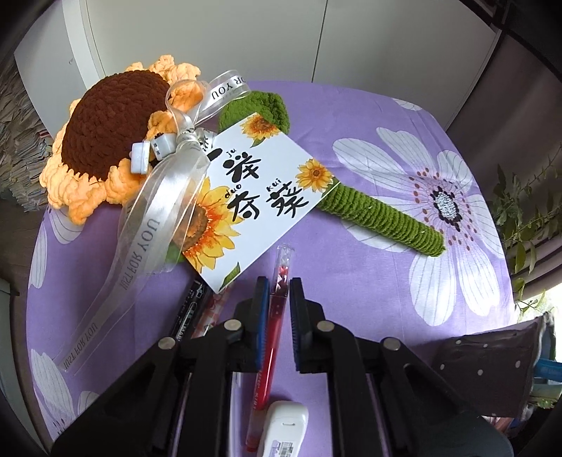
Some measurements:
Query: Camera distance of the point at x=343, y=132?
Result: 21.2 centimetres
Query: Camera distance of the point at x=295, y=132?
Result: 20.3 centimetres
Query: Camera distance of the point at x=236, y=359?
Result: 6.5 centimetres
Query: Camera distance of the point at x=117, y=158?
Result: 12.7 centimetres
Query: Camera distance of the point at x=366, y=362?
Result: 6.3 centimetres
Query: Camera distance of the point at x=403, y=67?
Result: 36.9 centimetres
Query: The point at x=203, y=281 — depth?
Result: 12.7 centimetres
